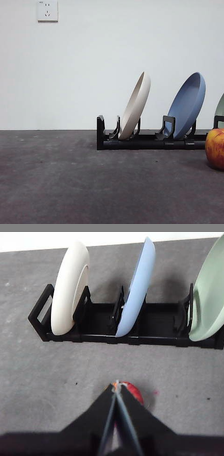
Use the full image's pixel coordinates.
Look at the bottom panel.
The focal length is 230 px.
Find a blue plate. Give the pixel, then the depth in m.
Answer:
(135,286), 0.370 m

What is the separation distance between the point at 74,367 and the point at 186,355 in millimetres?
233

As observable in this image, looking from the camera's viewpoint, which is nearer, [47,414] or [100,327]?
[47,414]

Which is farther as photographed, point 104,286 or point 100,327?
point 104,286

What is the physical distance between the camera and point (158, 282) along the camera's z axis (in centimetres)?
62.0

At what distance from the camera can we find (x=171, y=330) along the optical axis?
50.2 centimetres

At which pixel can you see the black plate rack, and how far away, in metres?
[99, 324], 0.556 metres

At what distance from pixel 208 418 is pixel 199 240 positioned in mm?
552

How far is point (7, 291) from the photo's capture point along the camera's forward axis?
2.382ft

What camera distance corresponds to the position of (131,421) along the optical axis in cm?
8.8

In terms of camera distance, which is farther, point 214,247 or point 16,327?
point 16,327

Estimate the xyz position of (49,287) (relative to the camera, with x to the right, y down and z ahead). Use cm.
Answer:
(-15.1, -13.5, 56.5)

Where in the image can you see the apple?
[134, 392]

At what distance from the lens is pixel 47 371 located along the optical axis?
50.4cm

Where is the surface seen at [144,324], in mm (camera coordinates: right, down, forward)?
(75, -44, 527)

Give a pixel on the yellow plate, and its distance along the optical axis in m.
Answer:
[70,287], 0.413 m

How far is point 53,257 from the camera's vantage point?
0.803 m

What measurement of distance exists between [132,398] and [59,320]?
1.149 feet

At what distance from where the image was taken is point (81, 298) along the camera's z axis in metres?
0.519

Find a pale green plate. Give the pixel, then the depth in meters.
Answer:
(219, 286), 0.428 meters

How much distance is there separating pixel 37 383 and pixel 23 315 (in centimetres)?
23.7

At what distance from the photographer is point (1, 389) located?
1.629ft
